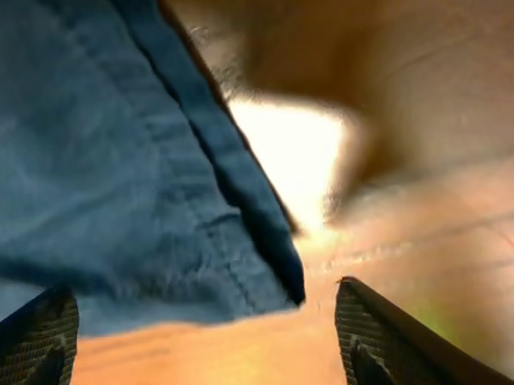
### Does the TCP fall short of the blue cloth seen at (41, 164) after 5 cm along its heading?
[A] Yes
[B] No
B

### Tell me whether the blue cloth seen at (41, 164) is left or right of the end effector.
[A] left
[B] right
A

